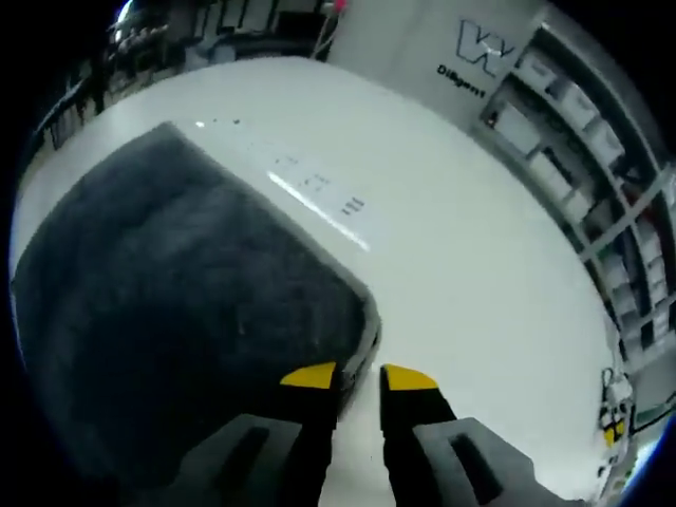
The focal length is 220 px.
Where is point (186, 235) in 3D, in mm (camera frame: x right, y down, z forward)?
(-112, -20, 121)

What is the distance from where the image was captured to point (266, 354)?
10.7 centimetres

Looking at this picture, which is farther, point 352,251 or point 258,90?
point 258,90

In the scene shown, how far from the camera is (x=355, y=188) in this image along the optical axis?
0.689ft

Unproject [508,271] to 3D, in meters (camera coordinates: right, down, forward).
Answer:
(0.199, 0.009, 0.234)

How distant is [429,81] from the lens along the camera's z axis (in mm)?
1538

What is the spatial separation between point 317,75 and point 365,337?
2.062 ft

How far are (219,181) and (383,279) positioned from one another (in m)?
0.156

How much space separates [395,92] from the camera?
1.785 feet

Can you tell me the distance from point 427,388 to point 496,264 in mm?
213

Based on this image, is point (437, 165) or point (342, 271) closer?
point (342, 271)

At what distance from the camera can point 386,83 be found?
1.718 meters

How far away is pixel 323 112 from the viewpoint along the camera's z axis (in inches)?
11.37

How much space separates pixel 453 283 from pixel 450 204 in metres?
0.119

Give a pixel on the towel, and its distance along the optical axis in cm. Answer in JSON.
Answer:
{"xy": [180, 296], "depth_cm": 10.2}

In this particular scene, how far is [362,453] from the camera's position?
0.330 ft

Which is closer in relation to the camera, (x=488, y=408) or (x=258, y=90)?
(x=488, y=408)

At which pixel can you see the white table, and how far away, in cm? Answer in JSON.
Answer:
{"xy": [465, 243], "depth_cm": 22.6}

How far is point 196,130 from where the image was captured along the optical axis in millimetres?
191
